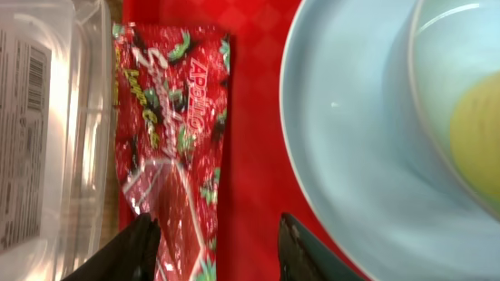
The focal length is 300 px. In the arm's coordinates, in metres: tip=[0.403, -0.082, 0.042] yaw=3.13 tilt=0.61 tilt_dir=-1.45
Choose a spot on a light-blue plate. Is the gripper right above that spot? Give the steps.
Light-blue plate: at (422, 241)
Going straight down, the gripper lands at: (225, 208)
Error right in the picture ~ 0.089 m
Error up in the picture ~ -0.013 m
Picture right, in the arm's axes = (cos(yaw), sin(yaw)) = (cos(3.13), sin(3.13)) = (-1.000, 0.012)
Picture up, in the arm's axes = (-sin(yaw), cos(yaw)) = (-0.012, -1.000)
Move = error right * picture right + error up * picture up = 0.089 * (-1.000, 0.012) + (-0.013) * (-0.012, -1.000) = (-0.089, 0.014) m
New position = tip + move = (0.403, -0.082) + (-0.089, 0.014) = (0.314, -0.068) m
Distance to move = sqrt((-0.089)**2 + 0.014**2) = 0.090 m
Lined up (within 0.02 m)? 0.090 >= 0.02, so no
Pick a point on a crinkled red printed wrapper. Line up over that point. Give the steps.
Crinkled red printed wrapper: at (172, 70)
Going straight down, the gripper lands at: (225, 208)
Error right in the picture ~ -0.024 m
Error up in the picture ~ 0.066 m
Picture right, in the arm's axes = (cos(yaw), sin(yaw)) = (cos(3.13), sin(3.13)) = (-1.000, 0.012)
Picture up, in the arm's axes = (-sin(yaw), cos(yaw)) = (-0.012, -1.000)
Move = error right * picture right + error up * picture up = -0.024 * (-1.000, 0.012) + 0.066 * (-0.012, -1.000) = (0.023, -0.066) m
New position = tip + move = (0.403, -0.082) + (0.023, -0.066) = (0.426, -0.148) m
Distance to move = sqrt(0.023**2 + (-0.066)**2) = 0.070 m
Lined up before the move (within 0.02 m)? 0.070 >= 0.02, so no
